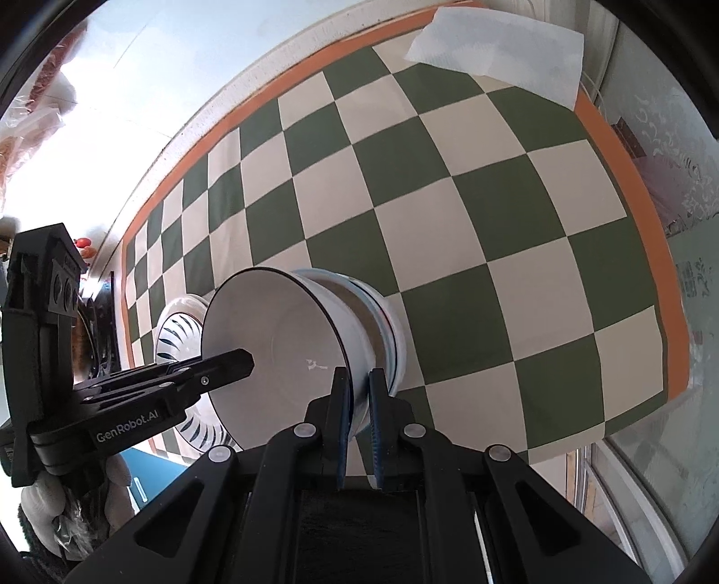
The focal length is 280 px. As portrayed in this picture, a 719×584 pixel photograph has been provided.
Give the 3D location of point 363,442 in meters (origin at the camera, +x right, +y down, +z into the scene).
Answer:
(0.005, 0.123, 0.226)

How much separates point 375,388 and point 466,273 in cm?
13.6

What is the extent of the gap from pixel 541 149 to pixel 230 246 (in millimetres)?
339

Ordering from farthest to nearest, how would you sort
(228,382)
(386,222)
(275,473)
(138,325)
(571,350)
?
(138,325)
(386,222)
(571,350)
(228,382)
(275,473)

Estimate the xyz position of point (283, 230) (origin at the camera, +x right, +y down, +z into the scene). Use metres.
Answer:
(-0.076, -0.076, 0.269)

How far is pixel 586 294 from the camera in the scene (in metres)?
0.16

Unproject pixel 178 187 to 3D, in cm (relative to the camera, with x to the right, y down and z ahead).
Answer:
(-31.2, -20.3, 37.6)

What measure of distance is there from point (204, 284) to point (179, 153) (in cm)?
27.7

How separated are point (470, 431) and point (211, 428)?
290 millimetres

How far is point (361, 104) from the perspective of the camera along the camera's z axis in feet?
0.78

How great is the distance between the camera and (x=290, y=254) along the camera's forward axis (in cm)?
26.4

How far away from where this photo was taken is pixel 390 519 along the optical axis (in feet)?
0.62

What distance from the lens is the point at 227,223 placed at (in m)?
0.31

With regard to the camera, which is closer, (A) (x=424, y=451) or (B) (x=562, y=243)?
(A) (x=424, y=451)

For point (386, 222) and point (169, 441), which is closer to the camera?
point (386, 222)

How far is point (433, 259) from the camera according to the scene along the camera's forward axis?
0.21 meters

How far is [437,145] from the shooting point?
0.675ft

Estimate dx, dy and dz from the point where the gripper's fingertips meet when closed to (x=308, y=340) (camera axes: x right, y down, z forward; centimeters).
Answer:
(-2.8, -1.7, 2.1)

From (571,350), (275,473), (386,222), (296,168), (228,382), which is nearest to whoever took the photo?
(275,473)

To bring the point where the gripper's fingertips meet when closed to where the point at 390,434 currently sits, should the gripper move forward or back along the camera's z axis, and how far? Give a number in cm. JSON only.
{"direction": "back", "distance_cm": 5.4}

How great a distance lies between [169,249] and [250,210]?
20.4 cm

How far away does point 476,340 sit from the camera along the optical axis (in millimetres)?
193

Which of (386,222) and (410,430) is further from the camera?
(386,222)

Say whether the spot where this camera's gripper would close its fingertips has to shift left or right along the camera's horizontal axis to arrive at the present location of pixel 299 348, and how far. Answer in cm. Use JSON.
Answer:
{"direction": "left", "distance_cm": 3.4}

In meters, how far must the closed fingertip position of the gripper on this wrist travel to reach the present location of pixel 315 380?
0.03

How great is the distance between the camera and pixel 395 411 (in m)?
0.09
